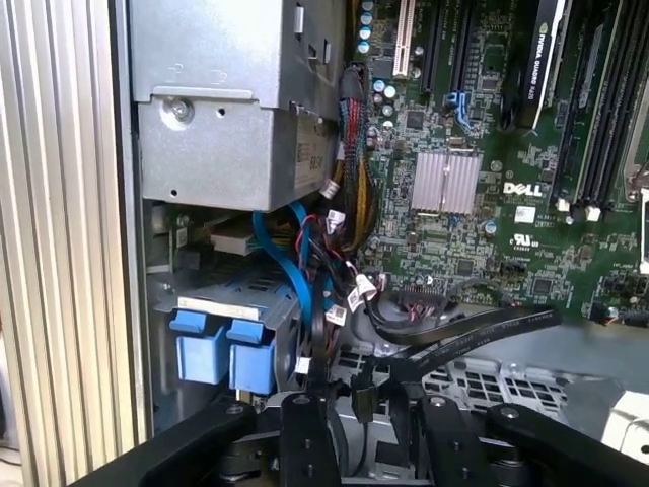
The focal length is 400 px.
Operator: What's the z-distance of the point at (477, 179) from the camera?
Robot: 11 in
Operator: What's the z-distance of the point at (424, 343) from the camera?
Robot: 13 in
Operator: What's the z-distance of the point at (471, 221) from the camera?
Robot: 12 in
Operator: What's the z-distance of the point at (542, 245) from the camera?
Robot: 12 in
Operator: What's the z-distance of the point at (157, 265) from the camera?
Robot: 8 in
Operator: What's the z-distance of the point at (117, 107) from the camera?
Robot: 7 in
